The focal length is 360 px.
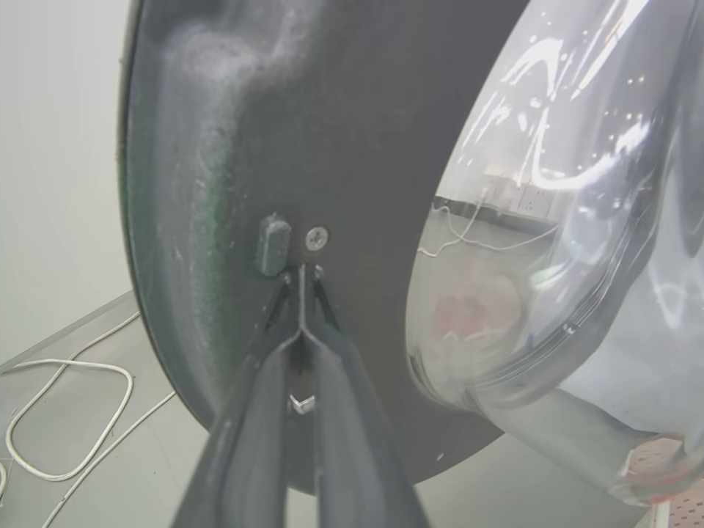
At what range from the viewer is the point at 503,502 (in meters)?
0.549

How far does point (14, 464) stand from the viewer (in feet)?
2.065

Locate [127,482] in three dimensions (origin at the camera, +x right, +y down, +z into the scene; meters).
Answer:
(-0.392, 0.387, 0.592)

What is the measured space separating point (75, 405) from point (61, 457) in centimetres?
13.0

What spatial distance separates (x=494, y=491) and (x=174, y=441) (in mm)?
563

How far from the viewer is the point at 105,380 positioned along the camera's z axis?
2.621 feet

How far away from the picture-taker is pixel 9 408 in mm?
734

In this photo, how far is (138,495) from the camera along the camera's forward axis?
0.573 meters

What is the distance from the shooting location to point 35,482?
1.984ft

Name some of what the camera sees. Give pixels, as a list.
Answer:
- small peg [273,244]

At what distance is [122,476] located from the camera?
600 mm

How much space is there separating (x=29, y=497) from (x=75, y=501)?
10.4cm

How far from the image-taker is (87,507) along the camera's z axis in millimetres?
567

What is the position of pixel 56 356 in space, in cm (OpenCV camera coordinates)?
(-77.7, 24.6, 86.2)
